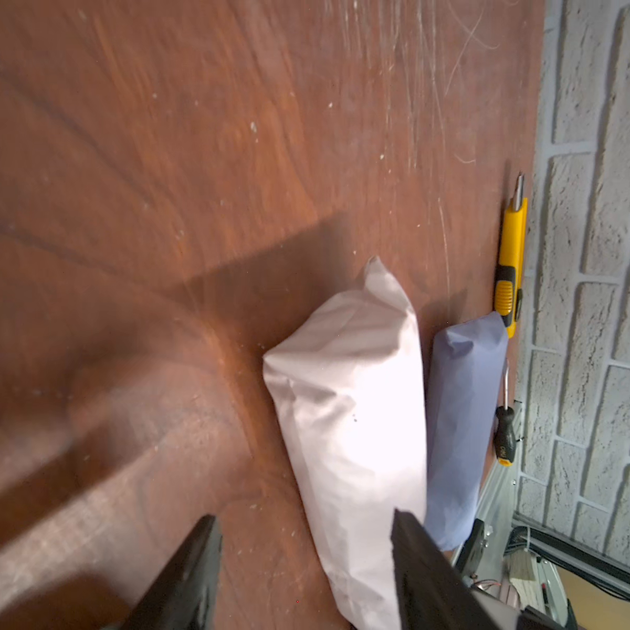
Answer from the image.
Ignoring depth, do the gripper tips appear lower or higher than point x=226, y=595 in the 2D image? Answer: higher
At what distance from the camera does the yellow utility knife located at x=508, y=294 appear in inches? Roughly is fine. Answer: 14
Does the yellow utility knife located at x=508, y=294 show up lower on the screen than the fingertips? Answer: no
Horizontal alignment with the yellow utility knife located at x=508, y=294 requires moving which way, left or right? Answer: right
